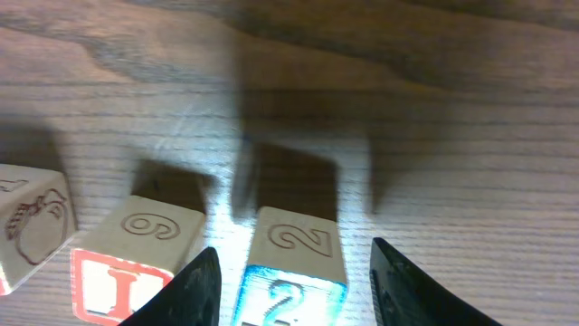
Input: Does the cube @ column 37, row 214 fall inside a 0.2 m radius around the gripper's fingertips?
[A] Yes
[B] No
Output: A
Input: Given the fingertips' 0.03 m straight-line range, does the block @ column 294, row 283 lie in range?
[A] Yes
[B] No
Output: A
